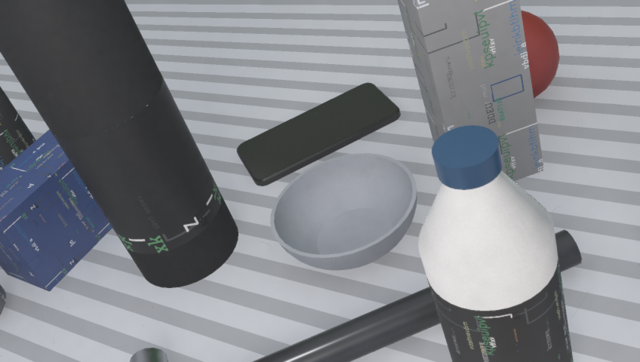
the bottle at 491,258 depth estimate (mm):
349
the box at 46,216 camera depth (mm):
639
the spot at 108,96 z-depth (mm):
504
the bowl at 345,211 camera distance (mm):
614
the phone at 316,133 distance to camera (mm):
703
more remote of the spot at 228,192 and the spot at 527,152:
spot at 228,192
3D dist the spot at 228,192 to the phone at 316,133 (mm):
97
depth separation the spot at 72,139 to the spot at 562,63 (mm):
166
